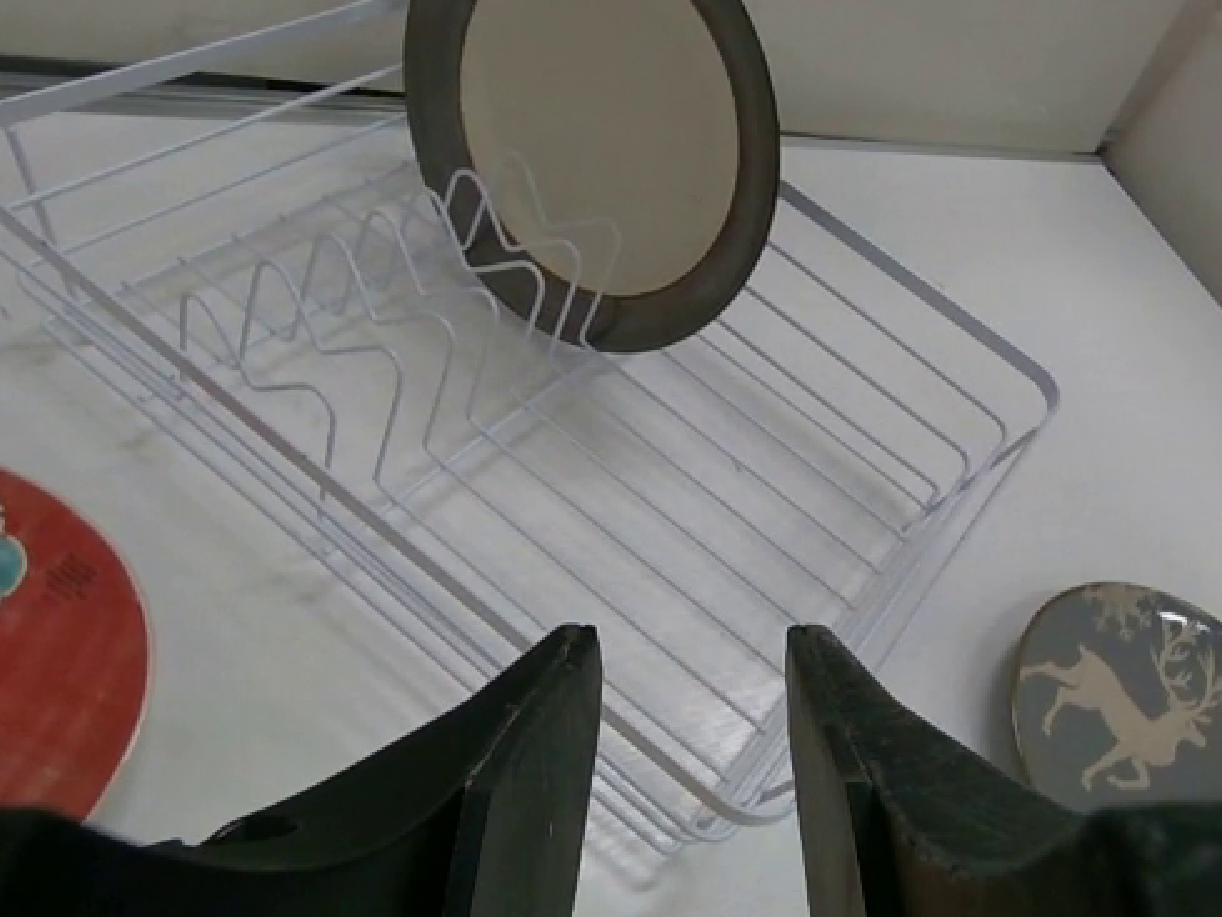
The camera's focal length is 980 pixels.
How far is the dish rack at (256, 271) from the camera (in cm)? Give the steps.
Actual size ~ 44.6 cm
Edges: (107, 72), (893, 639)
Size in the image = sqrt((893 - 107)**2 + (639 - 72)**2) = 969 px
Distance from the camera = focal length * actual size / size in the image = 980 * 44.6 / 969 = 45.1 cm
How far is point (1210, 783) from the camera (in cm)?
52.5
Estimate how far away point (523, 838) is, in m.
0.096
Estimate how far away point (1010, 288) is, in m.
0.755
